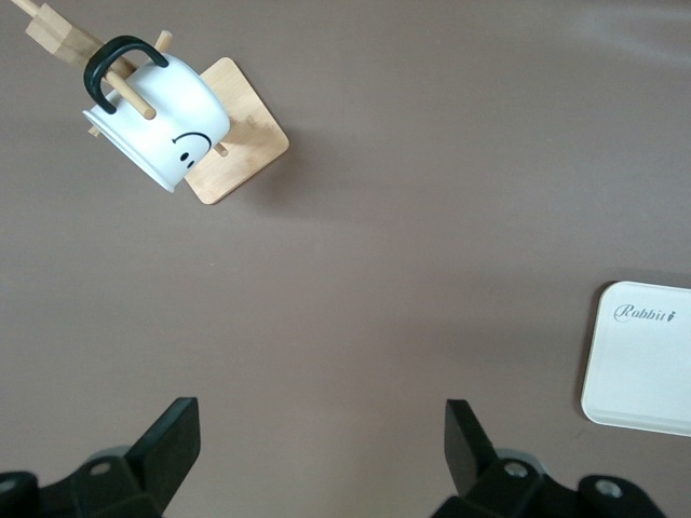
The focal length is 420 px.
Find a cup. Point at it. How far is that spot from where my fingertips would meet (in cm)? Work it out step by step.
Where the fingertips would meet: pixel (322, 421), depth: about 16.4 cm
Cup: pixel (166, 145), depth: about 34.6 cm
Forward = object depth - fingertip depth = 34.6 - 16.4 = 18.2 cm
Right of the fingertips: about -14.1 cm
Down from the fingertips: about -16.1 cm
Distance = sqrt(forward^2 + right^2 + down^2) = sqrt(18.2^2 + (-14.1)^2 + (-16.1)^2) = 28.1 cm
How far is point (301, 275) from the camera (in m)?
0.641
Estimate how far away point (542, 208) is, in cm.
61.5
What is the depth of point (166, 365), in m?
0.665
